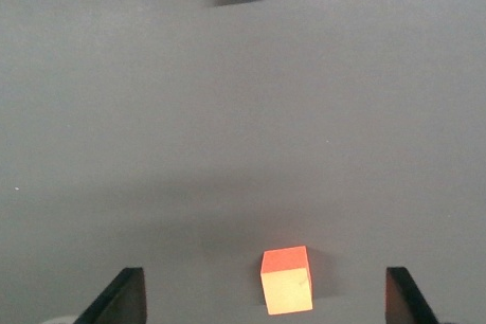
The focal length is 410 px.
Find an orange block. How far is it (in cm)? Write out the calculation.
Pixel: (285, 270)
Opposite edges: (282, 249), (290, 311)
Apparent size = sqrt((290 - 282)^2 + (311 - 249)^2) = 63 px
True size: about 8.0 cm
Distance from the camera = focal length * true size / apparent size = 410 * 8.0 / 63 = 52.1 cm
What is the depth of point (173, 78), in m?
0.534
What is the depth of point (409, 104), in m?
0.534
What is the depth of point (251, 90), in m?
0.535
